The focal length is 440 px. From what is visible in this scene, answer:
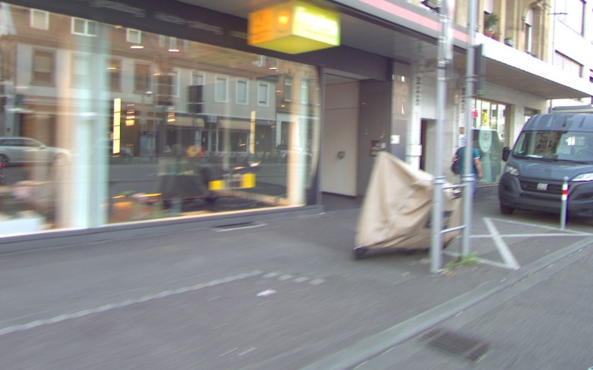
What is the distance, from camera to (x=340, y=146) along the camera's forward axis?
41.0 ft

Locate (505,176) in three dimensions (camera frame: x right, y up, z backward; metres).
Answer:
(4.74, 0.22, -10.77)

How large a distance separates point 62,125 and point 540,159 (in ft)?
32.3

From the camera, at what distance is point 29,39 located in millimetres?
7030

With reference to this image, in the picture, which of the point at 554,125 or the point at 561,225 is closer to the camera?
the point at 561,225

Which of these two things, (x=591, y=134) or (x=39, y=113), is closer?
(x=39, y=113)

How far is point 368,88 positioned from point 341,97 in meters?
1.10

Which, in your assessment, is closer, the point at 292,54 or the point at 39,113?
the point at 39,113

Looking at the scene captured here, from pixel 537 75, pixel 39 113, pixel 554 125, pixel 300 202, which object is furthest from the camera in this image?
pixel 537 75

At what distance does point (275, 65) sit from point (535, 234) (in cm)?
589

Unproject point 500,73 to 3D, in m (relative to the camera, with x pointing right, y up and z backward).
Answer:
(6.12, 3.28, -14.00)

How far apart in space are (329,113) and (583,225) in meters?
6.26

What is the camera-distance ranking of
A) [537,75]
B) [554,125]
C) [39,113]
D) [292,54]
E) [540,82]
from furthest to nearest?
1. [540,82]
2. [537,75]
3. [554,125]
4. [292,54]
5. [39,113]

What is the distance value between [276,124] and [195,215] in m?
7.42

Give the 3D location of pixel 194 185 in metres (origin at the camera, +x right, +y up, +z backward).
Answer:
(-2.45, -0.01, -10.38)

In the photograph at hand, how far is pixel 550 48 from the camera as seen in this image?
19379mm

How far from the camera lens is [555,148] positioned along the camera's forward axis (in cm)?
1177

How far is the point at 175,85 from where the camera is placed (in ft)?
42.2

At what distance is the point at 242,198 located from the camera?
33.3ft

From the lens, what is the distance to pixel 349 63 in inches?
379

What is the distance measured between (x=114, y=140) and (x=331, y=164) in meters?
6.04

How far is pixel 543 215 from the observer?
10.9m

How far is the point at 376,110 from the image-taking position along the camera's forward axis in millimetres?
11174
